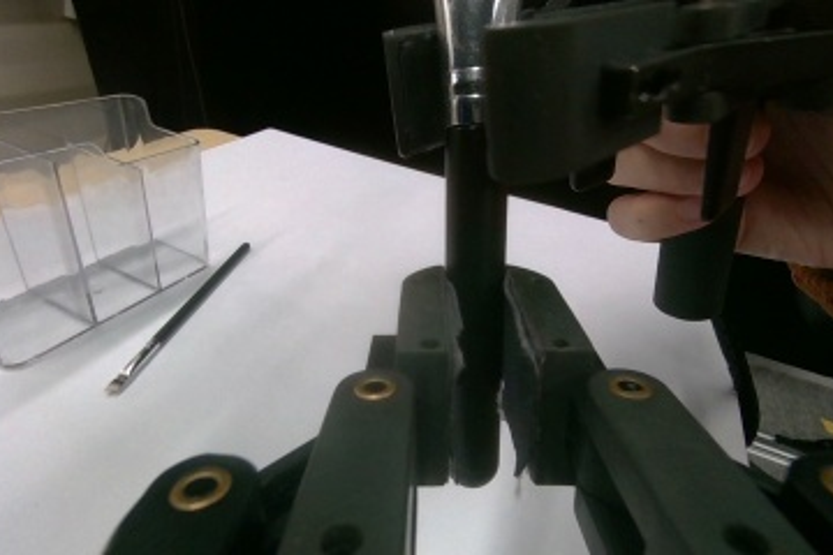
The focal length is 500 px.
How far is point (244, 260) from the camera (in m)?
0.350
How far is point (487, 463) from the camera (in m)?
0.096
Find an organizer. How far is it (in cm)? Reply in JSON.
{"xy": [72, 227], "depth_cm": 23.9}
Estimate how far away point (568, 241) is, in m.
0.445
